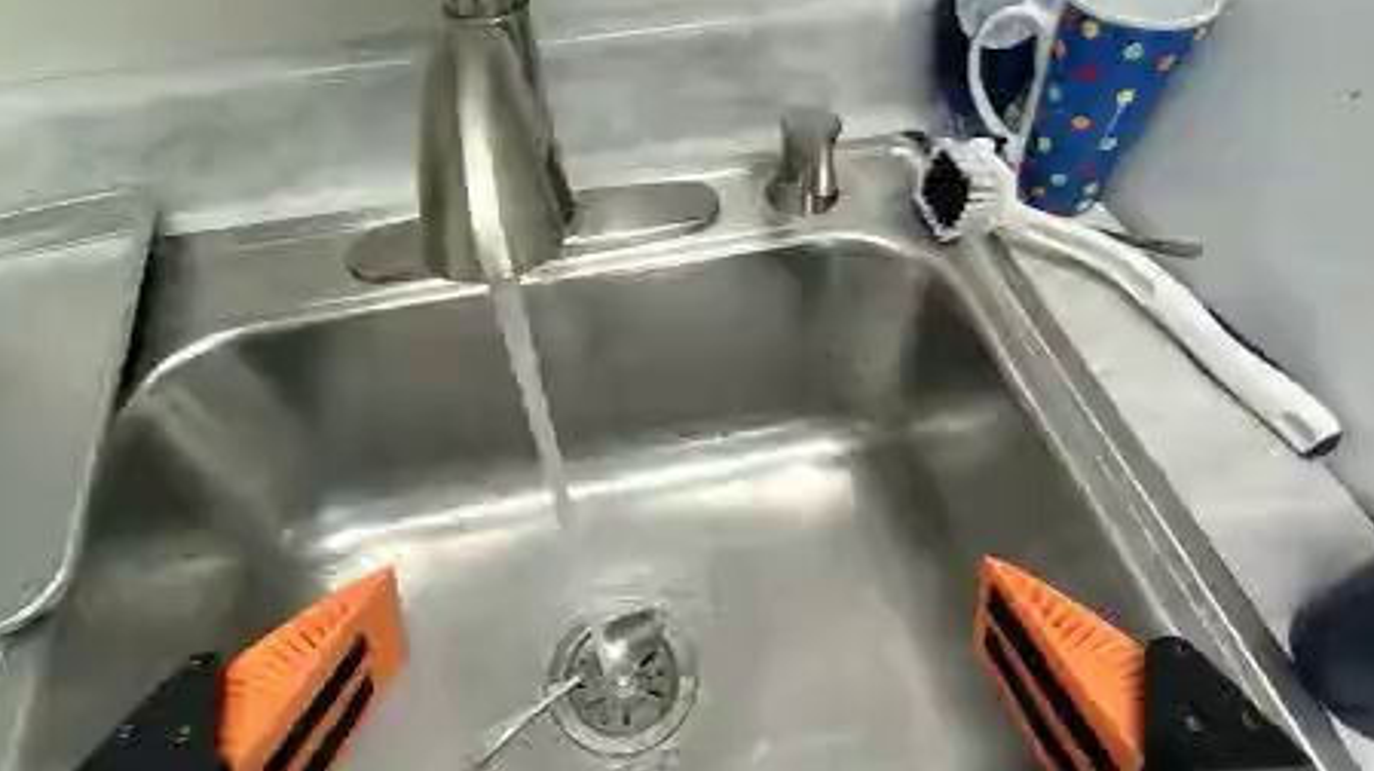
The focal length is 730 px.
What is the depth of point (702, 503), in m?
0.611
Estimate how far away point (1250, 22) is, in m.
0.400
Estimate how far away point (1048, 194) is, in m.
0.499
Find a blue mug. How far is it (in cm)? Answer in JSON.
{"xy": [1127, 22], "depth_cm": 39.6}
